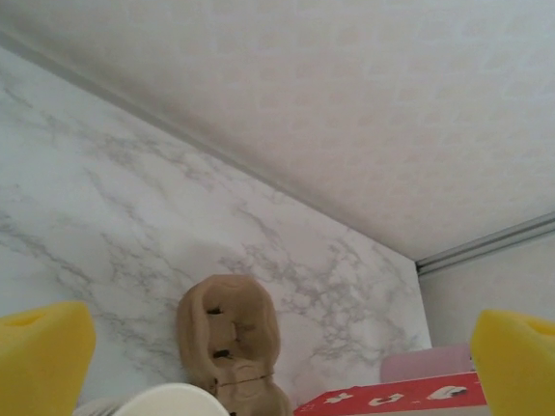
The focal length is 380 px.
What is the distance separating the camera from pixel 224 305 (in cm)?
43.3

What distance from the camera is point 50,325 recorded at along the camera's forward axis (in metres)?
0.08

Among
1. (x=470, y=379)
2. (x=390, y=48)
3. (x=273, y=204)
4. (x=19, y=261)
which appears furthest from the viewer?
(x=273, y=204)

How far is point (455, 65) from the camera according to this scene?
0.47 meters

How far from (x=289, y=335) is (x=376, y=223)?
36.3cm

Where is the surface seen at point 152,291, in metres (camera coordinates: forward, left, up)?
(0.429, 0.141, -0.095)

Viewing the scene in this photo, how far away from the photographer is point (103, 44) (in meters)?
0.46

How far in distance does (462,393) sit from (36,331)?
408 millimetres

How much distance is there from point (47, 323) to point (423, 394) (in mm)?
420

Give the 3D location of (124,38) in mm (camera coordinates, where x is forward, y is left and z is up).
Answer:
(450, 183, 204)

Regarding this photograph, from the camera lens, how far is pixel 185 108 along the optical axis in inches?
21.37

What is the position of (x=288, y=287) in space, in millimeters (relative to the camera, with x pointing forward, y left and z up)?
(581, -16, -122)

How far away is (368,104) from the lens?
52.7 cm

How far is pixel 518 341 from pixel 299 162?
1.876 ft

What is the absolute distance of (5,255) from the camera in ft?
1.13

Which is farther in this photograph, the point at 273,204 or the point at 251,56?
the point at 273,204

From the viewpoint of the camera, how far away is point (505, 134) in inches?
22.58

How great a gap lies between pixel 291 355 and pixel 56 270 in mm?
320

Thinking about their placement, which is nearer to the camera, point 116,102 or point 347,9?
point 347,9

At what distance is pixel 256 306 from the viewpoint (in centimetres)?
43.5

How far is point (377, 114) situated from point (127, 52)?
1.128 ft

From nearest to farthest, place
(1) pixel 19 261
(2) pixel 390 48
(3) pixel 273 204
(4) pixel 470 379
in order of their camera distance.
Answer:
1. (1) pixel 19 261
2. (4) pixel 470 379
3. (2) pixel 390 48
4. (3) pixel 273 204

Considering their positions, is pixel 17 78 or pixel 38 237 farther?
pixel 17 78
